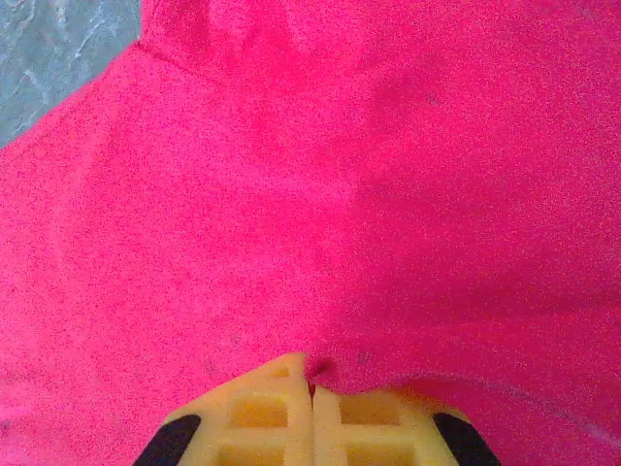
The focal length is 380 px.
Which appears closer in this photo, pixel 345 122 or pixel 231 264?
pixel 345 122

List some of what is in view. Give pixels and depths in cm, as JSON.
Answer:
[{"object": "t-shirt", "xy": [320, 194], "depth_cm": 13.4}]

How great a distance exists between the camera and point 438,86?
0.114 metres

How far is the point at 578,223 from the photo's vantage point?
10.5 cm

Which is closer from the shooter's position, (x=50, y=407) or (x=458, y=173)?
(x=458, y=173)

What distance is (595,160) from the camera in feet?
0.333

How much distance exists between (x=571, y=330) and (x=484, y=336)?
2.4cm

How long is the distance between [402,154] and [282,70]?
0.051m

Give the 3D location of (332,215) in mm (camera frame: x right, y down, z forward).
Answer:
(6, -5, 134)

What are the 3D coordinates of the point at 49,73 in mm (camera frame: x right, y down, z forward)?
(-131, -77, 186)

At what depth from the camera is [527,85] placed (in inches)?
4.14

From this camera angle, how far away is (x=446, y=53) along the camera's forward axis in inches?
4.38

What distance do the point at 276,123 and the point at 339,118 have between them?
0.024 m

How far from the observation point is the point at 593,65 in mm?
99

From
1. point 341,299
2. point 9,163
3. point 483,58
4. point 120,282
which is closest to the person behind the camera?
point 483,58

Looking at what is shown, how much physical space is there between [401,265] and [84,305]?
0.172m

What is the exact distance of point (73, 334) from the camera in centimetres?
21.0

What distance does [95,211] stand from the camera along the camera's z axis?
0.186 meters
